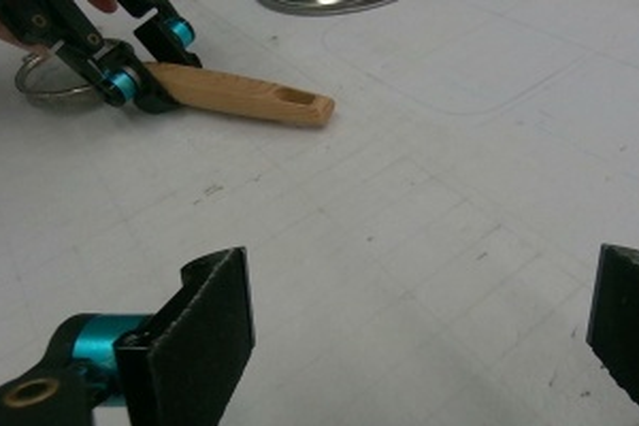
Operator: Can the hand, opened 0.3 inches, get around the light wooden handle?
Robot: no
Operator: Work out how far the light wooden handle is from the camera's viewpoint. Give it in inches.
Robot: 9.7 inches
